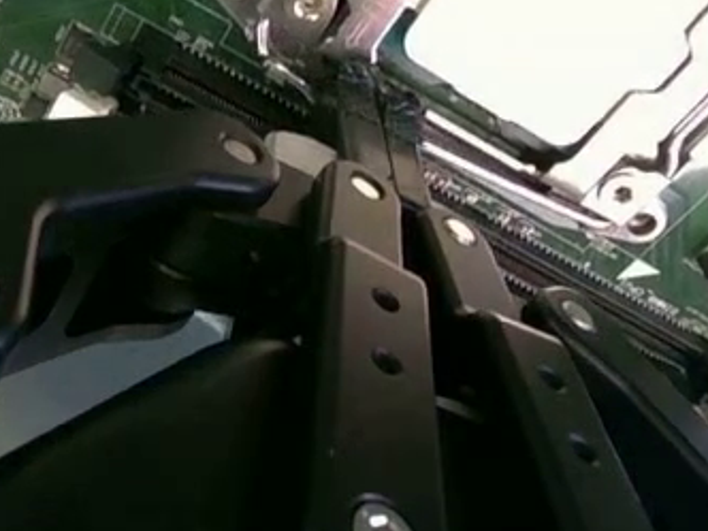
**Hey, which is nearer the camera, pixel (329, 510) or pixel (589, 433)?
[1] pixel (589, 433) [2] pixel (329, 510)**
[2] pixel (329, 510)

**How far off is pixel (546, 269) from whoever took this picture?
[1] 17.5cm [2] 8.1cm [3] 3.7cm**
[1] 17.5cm

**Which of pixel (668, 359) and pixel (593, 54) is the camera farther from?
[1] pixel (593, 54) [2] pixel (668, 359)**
[2] pixel (668, 359)

